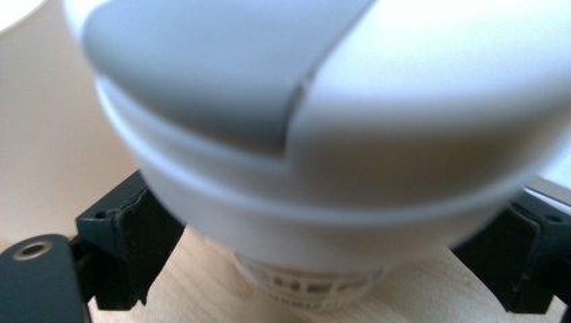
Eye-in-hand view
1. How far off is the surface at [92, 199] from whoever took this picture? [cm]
That's 13.0 centimetres.
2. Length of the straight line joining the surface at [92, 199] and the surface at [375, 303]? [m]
I get 0.131 metres.
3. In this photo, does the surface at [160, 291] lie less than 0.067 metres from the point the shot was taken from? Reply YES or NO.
NO
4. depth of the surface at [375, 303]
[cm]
Around 12.1 centimetres.
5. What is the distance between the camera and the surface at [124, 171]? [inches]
It's about 5.5 inches away.
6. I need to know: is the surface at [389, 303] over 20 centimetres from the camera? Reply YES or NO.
NO
